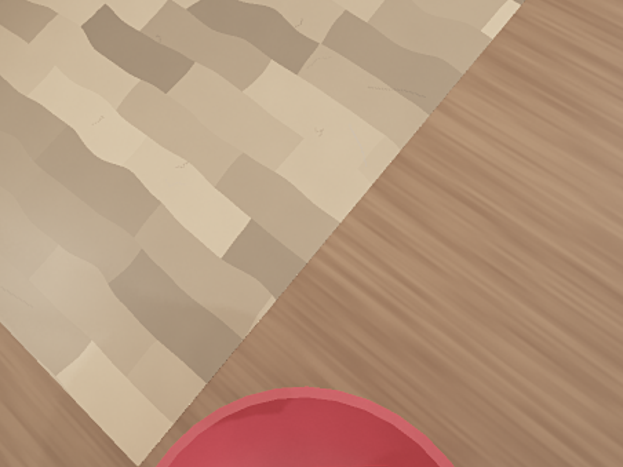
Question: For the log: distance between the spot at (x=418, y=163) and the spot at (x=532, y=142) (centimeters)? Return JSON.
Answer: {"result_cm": 4.0}

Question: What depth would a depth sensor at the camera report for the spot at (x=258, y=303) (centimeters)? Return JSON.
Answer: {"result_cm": 22.3}

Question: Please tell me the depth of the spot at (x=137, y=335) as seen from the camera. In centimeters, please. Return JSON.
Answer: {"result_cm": 22.7}

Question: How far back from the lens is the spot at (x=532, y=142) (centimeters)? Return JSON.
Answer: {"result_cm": 22.4}

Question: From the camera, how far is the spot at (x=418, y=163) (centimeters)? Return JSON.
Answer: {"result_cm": 23.0}

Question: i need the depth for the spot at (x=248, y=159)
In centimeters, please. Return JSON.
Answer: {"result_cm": 24.3}

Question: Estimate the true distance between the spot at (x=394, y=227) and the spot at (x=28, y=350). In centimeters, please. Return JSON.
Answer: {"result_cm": 14.5}

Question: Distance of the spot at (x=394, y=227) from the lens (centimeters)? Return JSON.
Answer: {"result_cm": 22.3}

